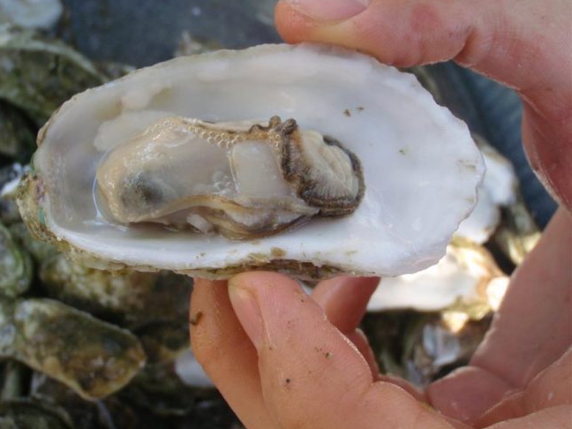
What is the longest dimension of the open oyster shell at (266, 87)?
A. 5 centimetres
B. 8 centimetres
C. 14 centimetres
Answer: B
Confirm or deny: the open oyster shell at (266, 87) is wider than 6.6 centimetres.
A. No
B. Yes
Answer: A
